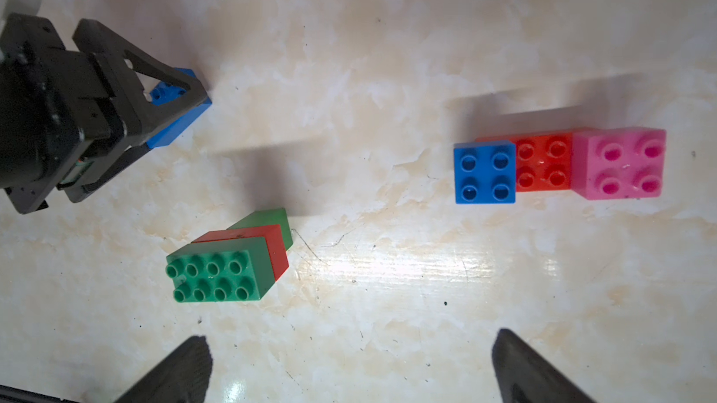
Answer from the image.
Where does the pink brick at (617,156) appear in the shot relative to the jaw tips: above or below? above
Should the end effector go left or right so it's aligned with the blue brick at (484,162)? right
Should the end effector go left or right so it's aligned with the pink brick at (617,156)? right
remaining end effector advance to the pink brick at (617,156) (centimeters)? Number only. 7.5
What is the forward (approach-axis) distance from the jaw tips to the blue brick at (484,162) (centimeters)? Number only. 9.1
